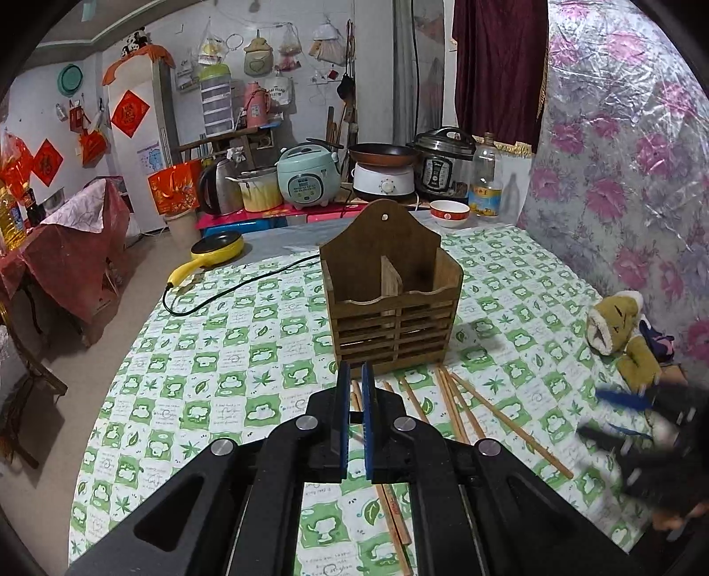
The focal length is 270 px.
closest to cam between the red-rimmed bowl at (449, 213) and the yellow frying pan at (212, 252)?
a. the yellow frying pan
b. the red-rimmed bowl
a
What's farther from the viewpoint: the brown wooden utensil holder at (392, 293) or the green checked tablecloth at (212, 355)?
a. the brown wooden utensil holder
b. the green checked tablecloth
b
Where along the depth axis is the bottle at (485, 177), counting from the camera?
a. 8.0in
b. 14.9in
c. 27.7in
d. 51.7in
c
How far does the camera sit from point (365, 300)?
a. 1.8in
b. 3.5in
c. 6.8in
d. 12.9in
d
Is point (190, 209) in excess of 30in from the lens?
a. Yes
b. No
a
